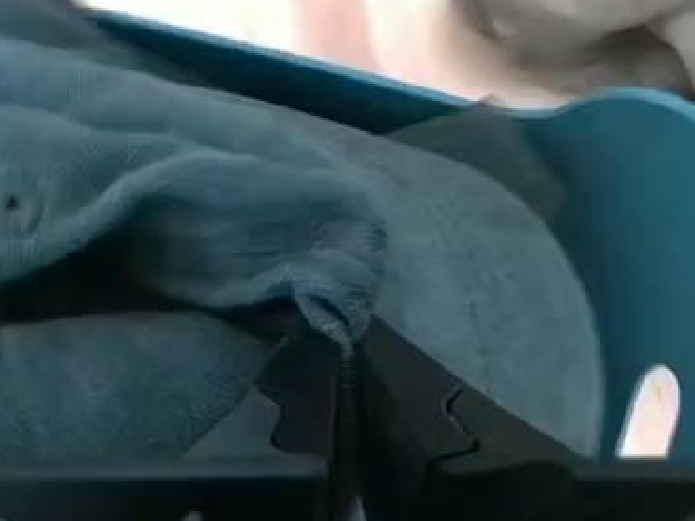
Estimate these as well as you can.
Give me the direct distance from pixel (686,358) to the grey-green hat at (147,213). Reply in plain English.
Straight line: 127 millimeters.

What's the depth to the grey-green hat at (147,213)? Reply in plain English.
Roughly 103 millimeters.

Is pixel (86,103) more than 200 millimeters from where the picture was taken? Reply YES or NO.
NO

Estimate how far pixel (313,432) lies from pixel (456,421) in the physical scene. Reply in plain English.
Straight line: 16 millimeters.

